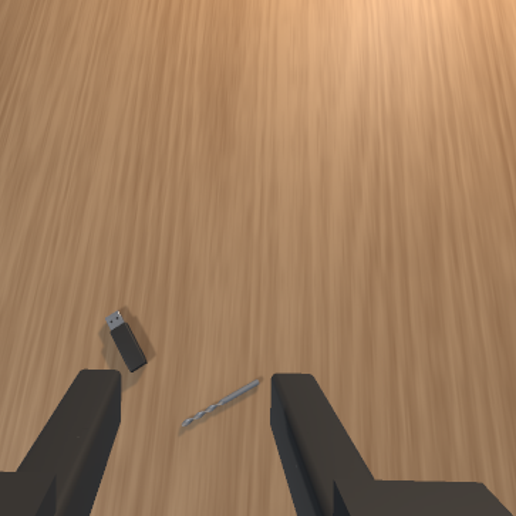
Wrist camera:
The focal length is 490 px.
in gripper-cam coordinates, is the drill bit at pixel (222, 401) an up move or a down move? The answer is down.
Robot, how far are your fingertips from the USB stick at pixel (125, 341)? Approximately 0.269 metres.
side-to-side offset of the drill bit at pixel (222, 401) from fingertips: Should be 0.018 metres right.
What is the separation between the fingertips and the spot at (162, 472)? That's about 0.267 metres.
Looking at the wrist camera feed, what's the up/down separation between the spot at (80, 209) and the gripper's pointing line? Just 0.031 metres up.
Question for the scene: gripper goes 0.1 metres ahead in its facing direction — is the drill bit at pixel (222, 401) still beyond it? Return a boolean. true
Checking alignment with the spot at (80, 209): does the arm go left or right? Left, as far as I can tell.
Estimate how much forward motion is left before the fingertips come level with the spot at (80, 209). Roughly 0.319 metres ahead of the tips.
